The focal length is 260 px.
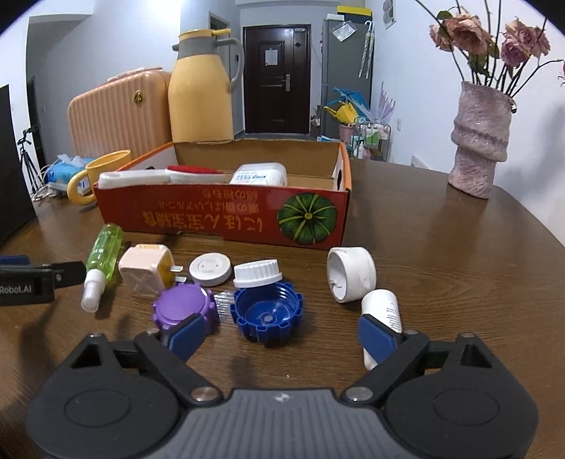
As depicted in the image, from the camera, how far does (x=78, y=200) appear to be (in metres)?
0.366

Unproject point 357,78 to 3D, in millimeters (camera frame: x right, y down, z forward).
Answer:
(815, -1920, 2325)

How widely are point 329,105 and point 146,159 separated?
8.588ft

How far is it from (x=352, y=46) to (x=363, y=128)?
53.66 inches

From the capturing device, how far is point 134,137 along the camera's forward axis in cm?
47.9

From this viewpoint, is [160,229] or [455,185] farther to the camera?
[455,185]

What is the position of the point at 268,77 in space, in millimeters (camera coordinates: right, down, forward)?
(-248, -2961, 3686)

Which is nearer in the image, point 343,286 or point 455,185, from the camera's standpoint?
point 343,286

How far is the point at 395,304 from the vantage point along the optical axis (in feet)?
0.591

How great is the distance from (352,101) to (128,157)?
2335mm

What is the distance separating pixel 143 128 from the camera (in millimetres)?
466

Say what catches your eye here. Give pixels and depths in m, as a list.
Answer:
- small white tube [383, 310]: 0.174 m
- white screw cap [256, 274]: 0.202 m
- blue cap [267, 314]: 0.197 m
- white disc [210, 270]: 0.236 m
- red cardboard box [219, 215]: 0.270 m
- purple cap [184, 307]: 0.188 m

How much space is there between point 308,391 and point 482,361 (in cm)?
6.7

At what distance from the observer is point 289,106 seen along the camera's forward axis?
3949 millimetres

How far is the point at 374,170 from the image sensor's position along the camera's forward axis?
516mm

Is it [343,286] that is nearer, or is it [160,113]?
[343,286]

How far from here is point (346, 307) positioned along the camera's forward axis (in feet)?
0.703

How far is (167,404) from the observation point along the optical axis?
0.173ft
